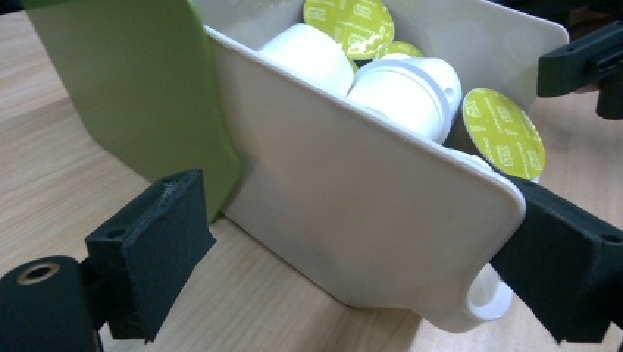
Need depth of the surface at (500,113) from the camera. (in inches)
The surface at (500,113) sits about 6.5 inches away.
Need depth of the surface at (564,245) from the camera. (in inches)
The surface at (564,245) sits about 2.4 inches away.
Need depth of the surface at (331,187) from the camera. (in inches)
The surface at (331,187) sits about 3.8 inches away.
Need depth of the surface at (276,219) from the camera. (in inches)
The surface at (276,219) sits about 5.7 inches away.
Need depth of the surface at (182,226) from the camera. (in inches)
The surface at (182,226) sits about 3.3 inches away.
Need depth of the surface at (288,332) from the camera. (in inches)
The surface at (288,332) sits about 6.0 inches away.
